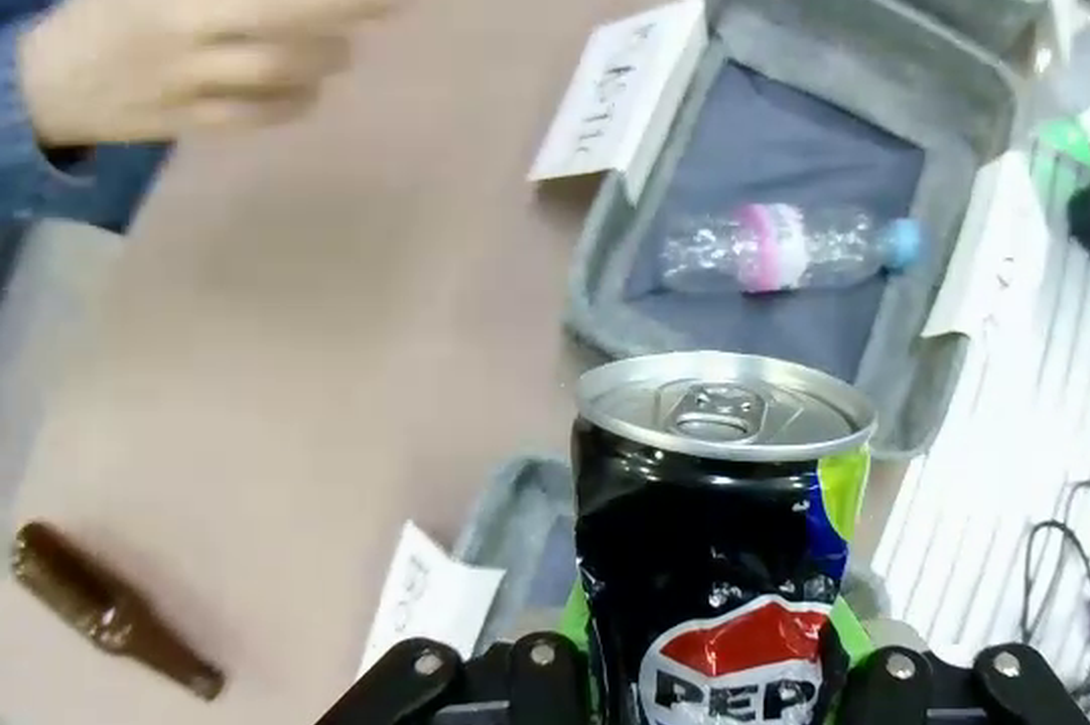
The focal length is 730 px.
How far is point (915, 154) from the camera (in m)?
0.493
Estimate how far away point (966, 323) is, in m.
0.389
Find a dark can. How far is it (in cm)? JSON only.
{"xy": [710, 548], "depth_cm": 11.1}
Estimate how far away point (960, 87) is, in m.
0.447
